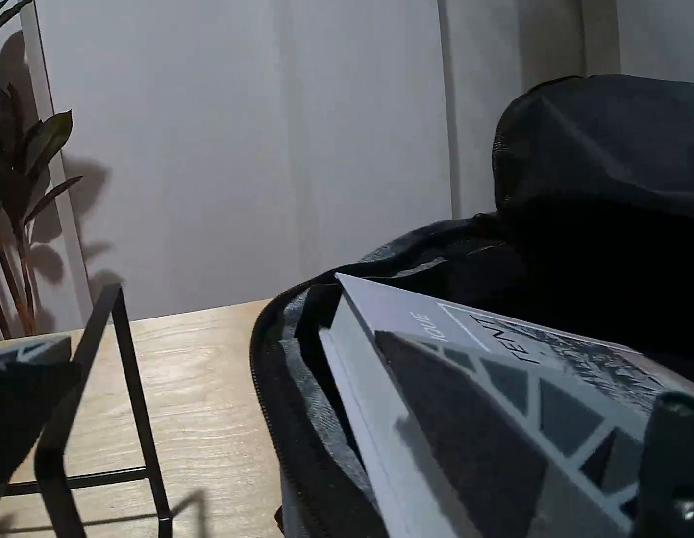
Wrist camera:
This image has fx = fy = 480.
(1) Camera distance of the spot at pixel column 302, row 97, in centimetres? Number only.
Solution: 143.8
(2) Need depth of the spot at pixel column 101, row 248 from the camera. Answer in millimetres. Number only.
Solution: 1525
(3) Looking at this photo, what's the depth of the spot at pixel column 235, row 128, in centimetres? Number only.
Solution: 156.0
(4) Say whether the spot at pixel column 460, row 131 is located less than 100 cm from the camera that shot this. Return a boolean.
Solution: false
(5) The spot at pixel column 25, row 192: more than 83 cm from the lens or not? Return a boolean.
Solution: true
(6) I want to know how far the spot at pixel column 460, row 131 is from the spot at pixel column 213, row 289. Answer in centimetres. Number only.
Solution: 110.7
